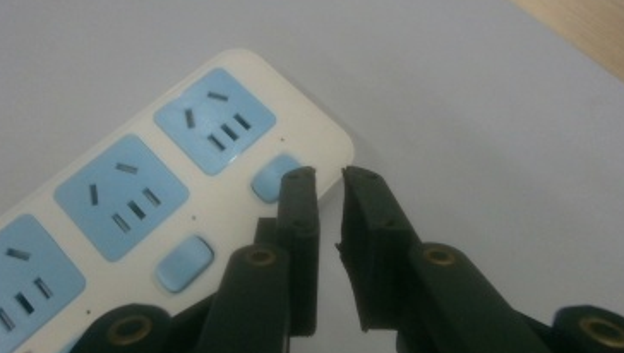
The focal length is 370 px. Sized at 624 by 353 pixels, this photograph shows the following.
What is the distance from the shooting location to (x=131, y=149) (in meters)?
0.130

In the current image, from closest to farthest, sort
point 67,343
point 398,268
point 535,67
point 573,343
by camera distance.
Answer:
point 573,343 < point 398,268 < point 67,343 < point 535,67

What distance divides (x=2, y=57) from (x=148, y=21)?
2.73 inches

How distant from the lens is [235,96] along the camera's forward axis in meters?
0.142

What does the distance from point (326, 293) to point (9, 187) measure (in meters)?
0.140

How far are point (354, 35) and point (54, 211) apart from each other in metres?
0.158

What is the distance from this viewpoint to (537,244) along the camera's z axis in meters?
0.170

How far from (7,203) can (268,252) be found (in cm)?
14.0

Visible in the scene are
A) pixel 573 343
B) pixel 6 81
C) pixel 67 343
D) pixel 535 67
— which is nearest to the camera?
pixel 573 343

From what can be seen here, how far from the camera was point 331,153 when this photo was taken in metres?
0.140

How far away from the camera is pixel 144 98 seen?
0.171 m

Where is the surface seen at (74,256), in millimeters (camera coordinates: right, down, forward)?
(-76, 26, 116)

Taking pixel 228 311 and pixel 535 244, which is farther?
pixel 535 244

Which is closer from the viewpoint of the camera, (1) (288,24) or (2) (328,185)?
(2) (328,185)

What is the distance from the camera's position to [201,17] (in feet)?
0.620

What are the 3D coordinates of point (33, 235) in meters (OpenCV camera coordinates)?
(-0.090, 0.019, 0.116)

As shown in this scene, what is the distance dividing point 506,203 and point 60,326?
0.181 metres

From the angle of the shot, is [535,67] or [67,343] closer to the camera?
[67,343]

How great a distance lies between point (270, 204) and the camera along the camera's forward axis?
130 mm

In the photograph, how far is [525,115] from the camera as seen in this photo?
7.56 inches

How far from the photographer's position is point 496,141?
18.5cm

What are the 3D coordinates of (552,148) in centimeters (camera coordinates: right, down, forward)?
(11.8, -1.4, 18.7)

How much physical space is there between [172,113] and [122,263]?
0.182 ft
